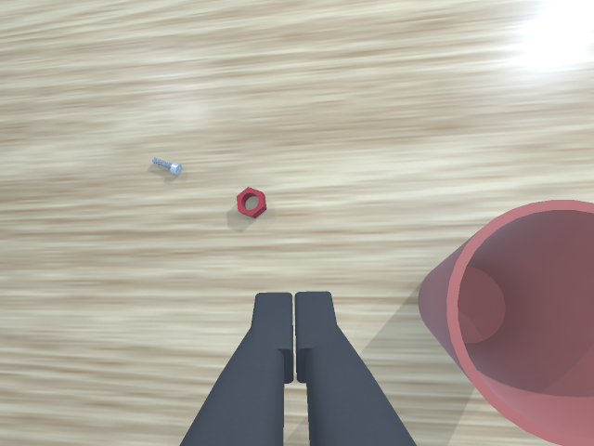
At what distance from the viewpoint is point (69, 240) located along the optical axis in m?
0.233

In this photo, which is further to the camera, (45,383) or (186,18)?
(186,18)

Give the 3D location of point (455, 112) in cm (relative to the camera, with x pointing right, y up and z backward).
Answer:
(9.6, 6.6, -21.0)

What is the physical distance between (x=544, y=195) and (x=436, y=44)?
4.44 inches

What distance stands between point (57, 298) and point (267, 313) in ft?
0.657

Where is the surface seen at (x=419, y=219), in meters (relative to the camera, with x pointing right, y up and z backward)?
(0.071, 0.002, -0.201)

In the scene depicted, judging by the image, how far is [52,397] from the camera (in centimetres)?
21.4

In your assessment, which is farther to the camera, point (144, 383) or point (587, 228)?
point (144, 383)

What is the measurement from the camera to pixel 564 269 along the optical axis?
0.437 ft

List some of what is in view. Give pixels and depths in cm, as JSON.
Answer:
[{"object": "cup", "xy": [523, 317], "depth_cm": 16.6}, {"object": "bolt", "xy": [173, 167], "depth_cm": 22.3}, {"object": "nut", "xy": [245, 197], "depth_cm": 21.5}]

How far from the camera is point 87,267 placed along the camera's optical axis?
8.94 inches

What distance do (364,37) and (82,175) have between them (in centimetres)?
21.3

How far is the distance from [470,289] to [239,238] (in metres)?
0.134

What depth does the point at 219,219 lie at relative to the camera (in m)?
0.220

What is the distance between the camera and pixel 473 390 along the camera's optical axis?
0.594ft

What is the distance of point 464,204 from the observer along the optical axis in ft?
0.654

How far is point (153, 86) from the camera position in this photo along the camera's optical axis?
0.246 meters
